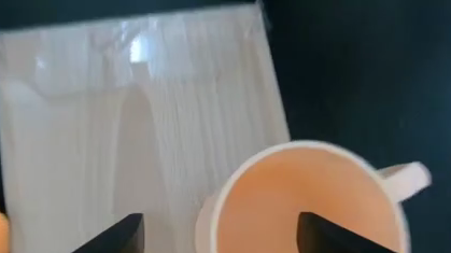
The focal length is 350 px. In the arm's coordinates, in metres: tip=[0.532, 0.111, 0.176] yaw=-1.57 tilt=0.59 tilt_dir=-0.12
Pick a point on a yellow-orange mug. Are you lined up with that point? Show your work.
Yellow-orange mug: at (268, 237)
Going straight down, the gripper lands at: (191, 244)
Error right in the image ~ 0.051 m
Error up in the image ~ 0.004 m
Image right, in the arm's axes = (cos(yaw), sin(yaw)) = (cos(-1.57), sin(-1.57)) = (0.001, -1.000)
Image up, in the arm's axes = (-sin(yaw), cos(yaw)) = (1.000, 0.001)
Move = error right * image right + error up * image up = 0.051 * (0.001, -1.000) + 0.004 * (1.000, 0.001) = (0.004, -0.051) m
Goal = tip + move = (0.532, 0.111) + (0.004, -0.051) = (0.536, 0.060) m
Distance to move = sqrt(0.004**2 + (-0.051)**2) = 0.051 m
Lined up (within 0.02 m)? 0.051 >= 0.02, so no
